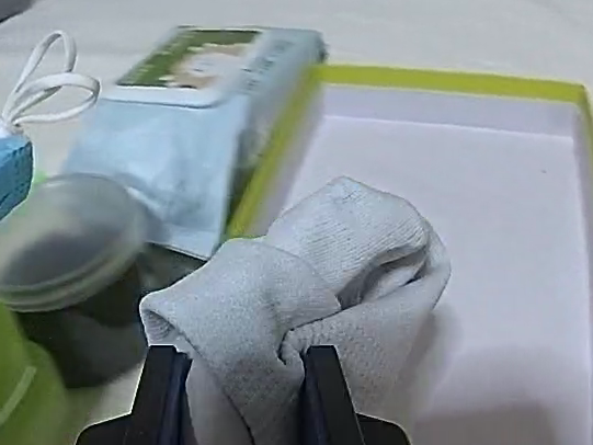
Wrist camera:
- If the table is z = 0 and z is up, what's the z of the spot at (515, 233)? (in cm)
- 0.0 cm.
